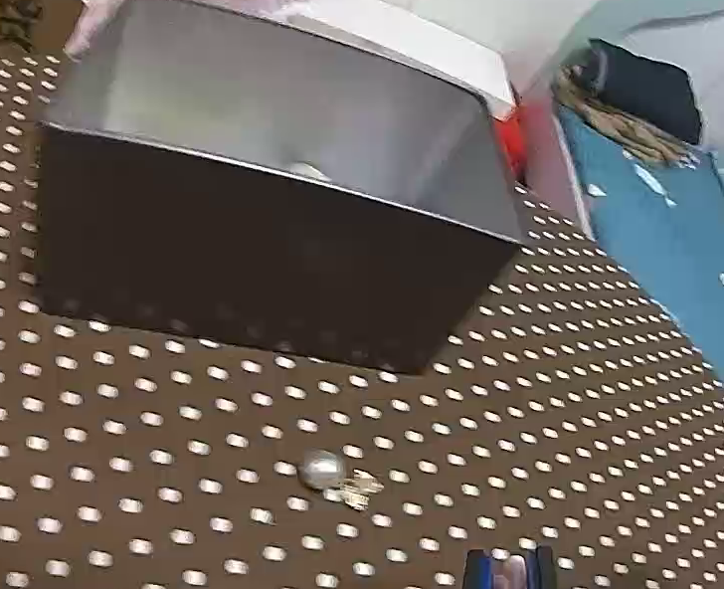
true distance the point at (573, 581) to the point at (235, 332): 14.0 cm.
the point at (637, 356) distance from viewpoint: 28.4 cm.
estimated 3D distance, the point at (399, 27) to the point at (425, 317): 129.9 cm.
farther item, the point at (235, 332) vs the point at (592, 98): The point at (592, 98).
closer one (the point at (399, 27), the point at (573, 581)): The point at (573, 581).
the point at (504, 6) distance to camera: 140.8 cm.
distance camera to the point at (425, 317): 19.6 cm.
